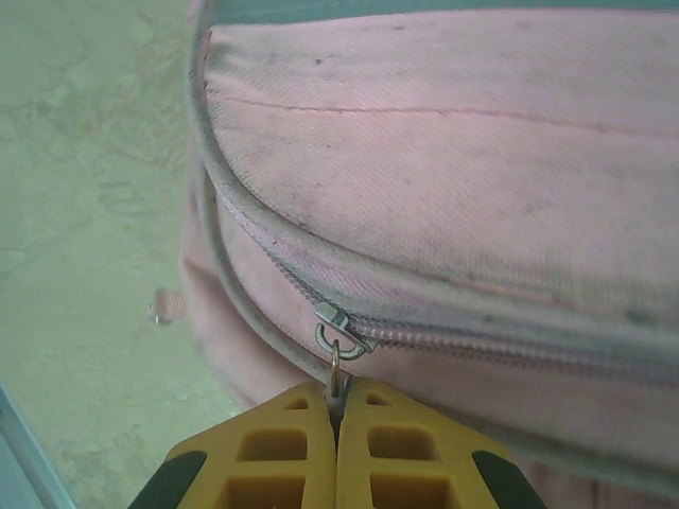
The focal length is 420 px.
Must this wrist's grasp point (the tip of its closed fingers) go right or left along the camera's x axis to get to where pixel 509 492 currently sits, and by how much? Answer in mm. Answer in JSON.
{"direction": "right", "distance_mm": 21}

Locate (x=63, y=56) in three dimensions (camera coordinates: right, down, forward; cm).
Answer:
(-20.7, -14.6, 30.5)

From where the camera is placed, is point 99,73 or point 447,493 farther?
point 99,73

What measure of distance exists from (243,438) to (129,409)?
7.34 inches

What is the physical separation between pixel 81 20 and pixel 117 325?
0.776 ft

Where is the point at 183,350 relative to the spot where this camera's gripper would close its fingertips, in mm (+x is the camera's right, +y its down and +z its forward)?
(-84, 15, 123)

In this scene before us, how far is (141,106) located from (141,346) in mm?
153

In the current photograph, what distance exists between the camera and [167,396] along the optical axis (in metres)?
0.214

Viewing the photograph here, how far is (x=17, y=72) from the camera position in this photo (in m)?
0.318

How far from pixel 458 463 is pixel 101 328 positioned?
235 mm

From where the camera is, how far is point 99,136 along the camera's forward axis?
27.3 centimetres

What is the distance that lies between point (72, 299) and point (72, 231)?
44 mm

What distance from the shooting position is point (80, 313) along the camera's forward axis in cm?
24.4

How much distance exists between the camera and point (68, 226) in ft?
0.863

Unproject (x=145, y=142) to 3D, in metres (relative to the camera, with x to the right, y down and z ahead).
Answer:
(-0.123, -0.070, 0.259)

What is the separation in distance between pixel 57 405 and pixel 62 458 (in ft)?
0.094

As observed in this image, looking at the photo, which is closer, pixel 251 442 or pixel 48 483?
pixel 251 442

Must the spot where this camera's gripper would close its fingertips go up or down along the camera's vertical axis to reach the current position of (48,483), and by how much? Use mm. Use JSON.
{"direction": "down", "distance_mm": 90}

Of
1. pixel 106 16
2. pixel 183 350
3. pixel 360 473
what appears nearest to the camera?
pixel 360 473

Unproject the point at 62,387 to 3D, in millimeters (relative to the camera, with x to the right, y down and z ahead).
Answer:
(-161, 77, 236)

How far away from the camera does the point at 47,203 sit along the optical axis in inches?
10.80

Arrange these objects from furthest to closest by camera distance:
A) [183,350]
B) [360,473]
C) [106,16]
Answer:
[106,16], [183,350], [360,473]

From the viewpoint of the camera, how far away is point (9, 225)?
0.926ft

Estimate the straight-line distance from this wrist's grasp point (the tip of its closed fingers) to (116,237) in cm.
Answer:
21.2

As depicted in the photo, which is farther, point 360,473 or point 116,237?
point 116,237

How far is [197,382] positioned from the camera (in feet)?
0.690

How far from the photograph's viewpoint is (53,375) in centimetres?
24.0
